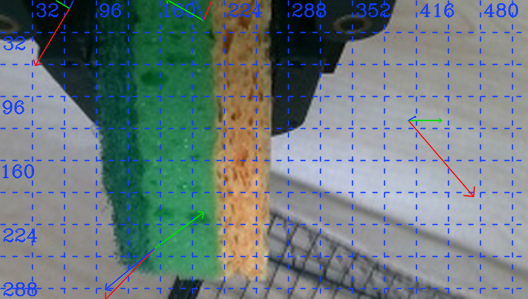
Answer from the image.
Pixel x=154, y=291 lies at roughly 0.253 meters from the camera.
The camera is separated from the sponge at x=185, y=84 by 0.067 meters.
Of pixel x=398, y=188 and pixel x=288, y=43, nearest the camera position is pixel x=288, y=43.
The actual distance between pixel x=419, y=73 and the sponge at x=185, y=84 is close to 0.202 meters.
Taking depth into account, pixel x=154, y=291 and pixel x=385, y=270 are 0.130 meters apart.
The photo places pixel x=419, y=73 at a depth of 0.243 meters.
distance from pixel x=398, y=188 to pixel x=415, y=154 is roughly 0.021 meters
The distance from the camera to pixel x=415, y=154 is 0.253 meters.
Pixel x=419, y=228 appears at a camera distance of 0.262 meters.
